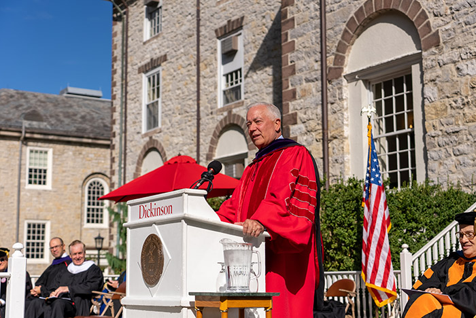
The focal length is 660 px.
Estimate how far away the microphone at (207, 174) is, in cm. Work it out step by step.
Edges: (217, 160), (196, 189)
Real size across the line of sight ≈ 22.8 cm
Size in the image = √((217 − 196)² + (189 − 160)²) = 36 px
Distance = focal length × real size / size in the image = 660 × 22.8 / 36 = 418.0 cm
